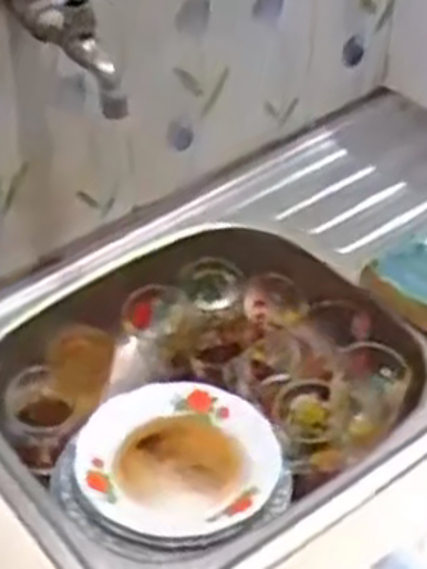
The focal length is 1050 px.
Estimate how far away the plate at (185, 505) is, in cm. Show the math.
Endpoints: (73, 461), (282, 459)
Actual size: about 18.7 cm
Size in the image = sqrt((282 - 73)^2 + (461 - 459)^2) = 209 px
Depth = focal length * actual size / size in the image = 1050 * 18.7 / 209 = 93.9 cm
